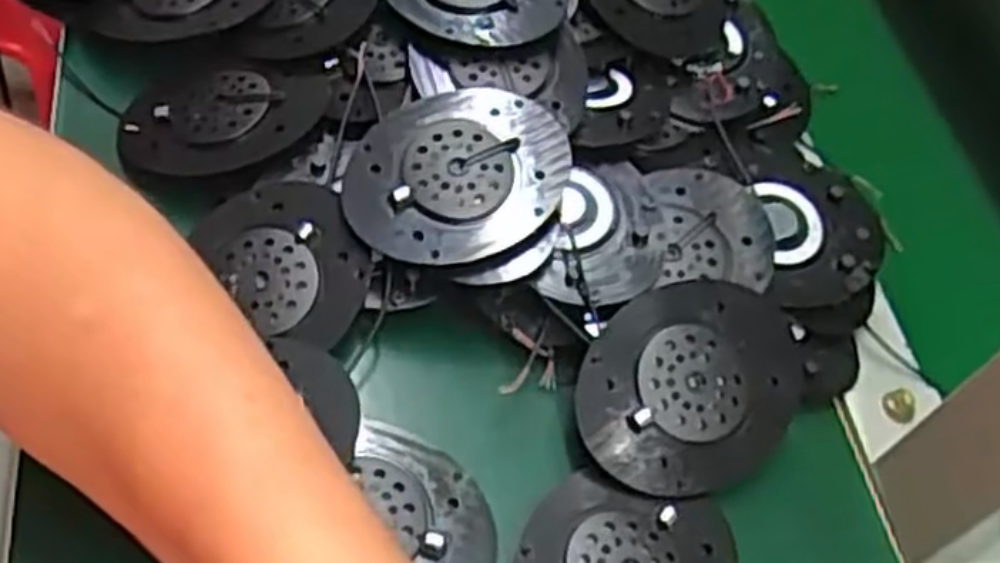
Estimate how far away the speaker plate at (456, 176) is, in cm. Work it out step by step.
Edge pixels: (343, 176), (569, 176)
Real size ≈ 8.5 cm
Size in pixels = 569 - 343 = 226 px
Focal length ≈ 1030 px
Depth = focal length · real size / size in pixels = 1030 · 8.5 / 226 = 38.7 cm
